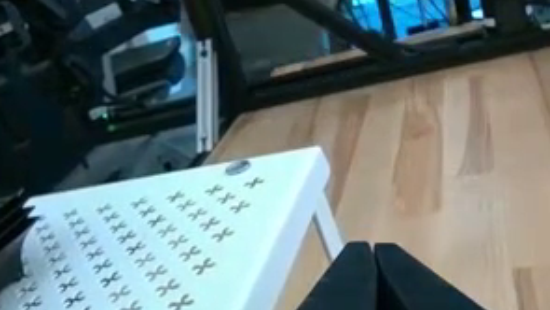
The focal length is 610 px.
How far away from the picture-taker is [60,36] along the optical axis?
0.882 m

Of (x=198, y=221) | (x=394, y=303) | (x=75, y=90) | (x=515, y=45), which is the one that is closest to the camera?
(x=394, y=303)

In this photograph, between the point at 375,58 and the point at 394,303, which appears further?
the point at 375,58

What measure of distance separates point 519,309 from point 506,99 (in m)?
0.313

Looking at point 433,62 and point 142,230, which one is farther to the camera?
point 433,62

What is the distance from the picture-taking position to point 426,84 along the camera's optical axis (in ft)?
2.314

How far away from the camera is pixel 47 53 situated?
2.892ft

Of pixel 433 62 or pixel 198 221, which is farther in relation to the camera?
pixel 433 62

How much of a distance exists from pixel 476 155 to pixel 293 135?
0.243 metres

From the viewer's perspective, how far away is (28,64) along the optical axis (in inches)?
34.35

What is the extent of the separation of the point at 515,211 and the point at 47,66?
688 millimetres

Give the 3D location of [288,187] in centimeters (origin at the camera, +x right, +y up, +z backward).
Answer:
(0.5, -1.1, -20.2)

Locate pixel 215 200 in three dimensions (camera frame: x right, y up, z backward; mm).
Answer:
(-20, -16, -211)

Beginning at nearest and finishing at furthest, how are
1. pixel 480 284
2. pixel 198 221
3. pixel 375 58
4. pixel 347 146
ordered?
pixel 198 221, pixel 480 284, pixel 347 146, pixel 375 58

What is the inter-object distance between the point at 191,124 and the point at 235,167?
0.647m

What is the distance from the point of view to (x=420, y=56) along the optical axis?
74.0cm

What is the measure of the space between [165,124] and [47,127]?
19.4 centimetres

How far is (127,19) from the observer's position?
989 mm

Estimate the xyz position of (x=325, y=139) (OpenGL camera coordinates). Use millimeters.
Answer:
(56, 17, -651)

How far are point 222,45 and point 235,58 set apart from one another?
0.024 m

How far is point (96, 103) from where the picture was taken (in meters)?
0.922

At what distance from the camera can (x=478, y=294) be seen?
1.146 ft

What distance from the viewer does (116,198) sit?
0.792ft
